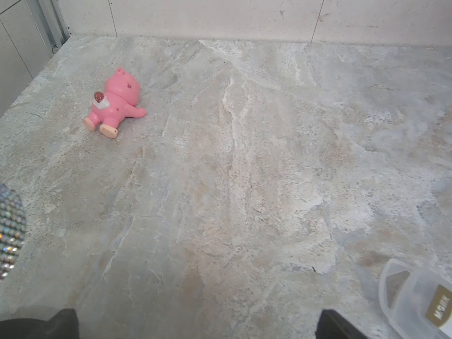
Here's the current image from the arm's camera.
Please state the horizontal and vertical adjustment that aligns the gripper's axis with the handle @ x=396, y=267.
right: 12.8 cm; down: 3.7 cm
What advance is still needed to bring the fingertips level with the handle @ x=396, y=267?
5.8 cm
